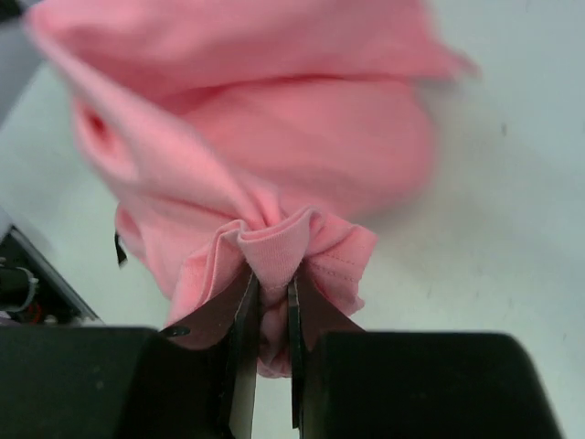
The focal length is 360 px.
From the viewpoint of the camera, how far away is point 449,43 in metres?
0.400

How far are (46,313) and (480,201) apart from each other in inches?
23.24

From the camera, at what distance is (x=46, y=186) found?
1.848ft

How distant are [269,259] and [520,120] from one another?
1.210 feet

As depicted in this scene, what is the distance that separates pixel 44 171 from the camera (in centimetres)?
56.9

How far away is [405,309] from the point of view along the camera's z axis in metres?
0.374

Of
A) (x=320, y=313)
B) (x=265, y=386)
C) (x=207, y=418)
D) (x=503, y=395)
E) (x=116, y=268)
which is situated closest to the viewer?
(x=503, y=395)

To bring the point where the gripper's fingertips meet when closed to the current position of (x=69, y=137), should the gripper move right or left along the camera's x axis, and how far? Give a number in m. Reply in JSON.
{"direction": "left", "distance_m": 0.349}

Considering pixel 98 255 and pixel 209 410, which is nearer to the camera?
pixel 209 410

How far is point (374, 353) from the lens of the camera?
0.110 ft

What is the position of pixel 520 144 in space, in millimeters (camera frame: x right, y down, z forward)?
(234, -82, 363)

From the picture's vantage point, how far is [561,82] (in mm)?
360

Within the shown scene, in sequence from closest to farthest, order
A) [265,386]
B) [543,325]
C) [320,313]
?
[320,313] → [543,325] → [265,386]

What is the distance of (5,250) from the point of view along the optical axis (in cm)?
55.7

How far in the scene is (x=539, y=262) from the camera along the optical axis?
343 mm

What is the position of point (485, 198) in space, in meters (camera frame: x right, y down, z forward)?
(0.199, -0.028, 0.366)

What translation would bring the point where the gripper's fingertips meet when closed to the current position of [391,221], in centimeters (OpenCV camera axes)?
(11.4, -2.0, 24.2)

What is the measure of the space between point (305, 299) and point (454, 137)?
35.2cm

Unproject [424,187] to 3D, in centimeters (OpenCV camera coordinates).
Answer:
(14.3, -4.0, 38.7)

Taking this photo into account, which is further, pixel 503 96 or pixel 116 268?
pixel 116 268

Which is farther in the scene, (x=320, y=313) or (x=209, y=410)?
(x=320, y=313)

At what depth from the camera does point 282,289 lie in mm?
121

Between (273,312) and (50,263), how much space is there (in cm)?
55.0

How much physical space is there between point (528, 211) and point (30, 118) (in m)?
0.740

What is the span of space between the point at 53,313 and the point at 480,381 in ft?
2.004

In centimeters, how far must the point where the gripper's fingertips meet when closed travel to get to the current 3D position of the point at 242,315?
6.3

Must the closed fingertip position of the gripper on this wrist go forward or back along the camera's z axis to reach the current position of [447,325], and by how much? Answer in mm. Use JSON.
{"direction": "forward", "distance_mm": 210}
